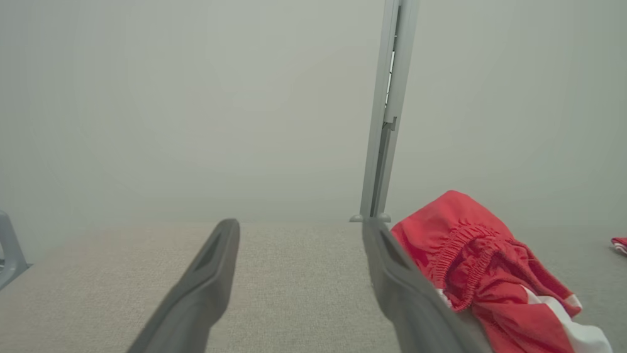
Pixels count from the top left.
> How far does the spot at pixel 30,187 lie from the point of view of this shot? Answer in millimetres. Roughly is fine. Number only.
745
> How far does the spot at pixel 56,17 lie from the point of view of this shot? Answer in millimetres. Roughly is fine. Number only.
641
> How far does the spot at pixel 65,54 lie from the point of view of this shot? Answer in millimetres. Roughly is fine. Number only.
664
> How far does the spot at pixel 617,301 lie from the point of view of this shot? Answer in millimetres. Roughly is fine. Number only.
321
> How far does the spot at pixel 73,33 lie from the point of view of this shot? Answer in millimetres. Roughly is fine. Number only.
652
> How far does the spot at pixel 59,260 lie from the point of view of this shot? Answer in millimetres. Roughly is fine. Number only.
371
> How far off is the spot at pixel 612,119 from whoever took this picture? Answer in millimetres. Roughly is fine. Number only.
796
